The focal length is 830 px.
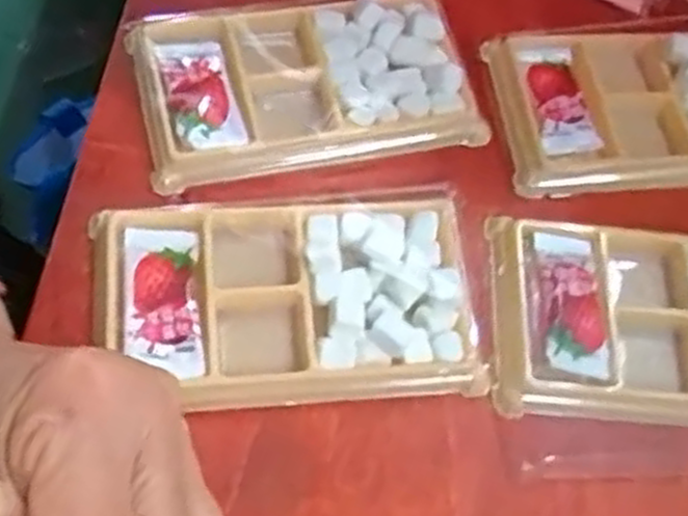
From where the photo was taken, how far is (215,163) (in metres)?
0.322

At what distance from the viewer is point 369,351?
11.48 inches

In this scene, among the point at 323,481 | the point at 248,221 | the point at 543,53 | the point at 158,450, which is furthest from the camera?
the point at 543,53

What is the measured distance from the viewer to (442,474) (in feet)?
0.926

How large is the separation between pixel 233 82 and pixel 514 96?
0.383 ft

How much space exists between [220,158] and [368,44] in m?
0.084

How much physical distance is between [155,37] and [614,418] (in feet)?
0.774

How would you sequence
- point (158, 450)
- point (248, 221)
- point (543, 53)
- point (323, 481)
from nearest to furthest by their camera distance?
point (158, 450), point (323, 481), point (248, 221), point (543, 53)

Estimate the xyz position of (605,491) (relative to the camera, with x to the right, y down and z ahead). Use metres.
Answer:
(0.090, 0.081, 0.288)

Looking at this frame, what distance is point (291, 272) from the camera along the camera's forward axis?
301mm

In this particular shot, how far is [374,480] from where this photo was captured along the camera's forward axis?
10.99 inches

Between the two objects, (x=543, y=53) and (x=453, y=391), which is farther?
(x=543, y=53)

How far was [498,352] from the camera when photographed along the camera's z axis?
0.300 meters

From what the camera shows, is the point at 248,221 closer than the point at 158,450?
No

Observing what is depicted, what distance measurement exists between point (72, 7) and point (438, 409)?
1.205 m

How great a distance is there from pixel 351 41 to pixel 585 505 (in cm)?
20.5

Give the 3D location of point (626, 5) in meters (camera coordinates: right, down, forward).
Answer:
(0.129, -0.115, 0.383)

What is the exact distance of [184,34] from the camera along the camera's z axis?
0.350m

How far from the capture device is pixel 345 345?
11.50 inches

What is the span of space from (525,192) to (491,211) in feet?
0.056

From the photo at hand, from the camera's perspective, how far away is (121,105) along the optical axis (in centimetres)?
34.3

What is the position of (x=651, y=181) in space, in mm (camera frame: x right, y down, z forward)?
(125, -31, 342)

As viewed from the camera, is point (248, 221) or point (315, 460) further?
point (248, 221)
